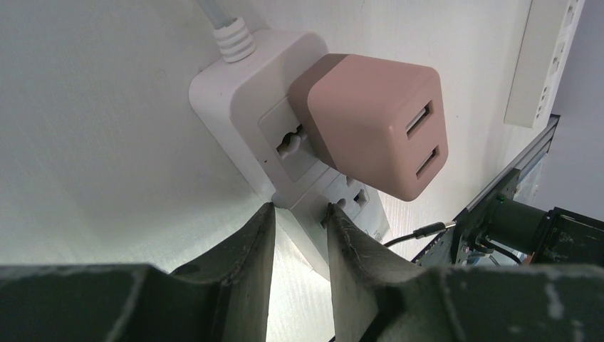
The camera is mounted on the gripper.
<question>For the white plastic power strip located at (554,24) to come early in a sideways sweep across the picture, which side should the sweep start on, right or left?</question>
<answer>right</answer>
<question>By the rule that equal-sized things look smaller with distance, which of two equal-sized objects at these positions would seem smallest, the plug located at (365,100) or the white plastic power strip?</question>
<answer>the white plastic power strip</answer>
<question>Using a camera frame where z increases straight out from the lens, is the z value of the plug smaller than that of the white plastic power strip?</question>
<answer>yes</answer>
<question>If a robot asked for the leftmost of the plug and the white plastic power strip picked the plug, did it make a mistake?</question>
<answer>no</answer>
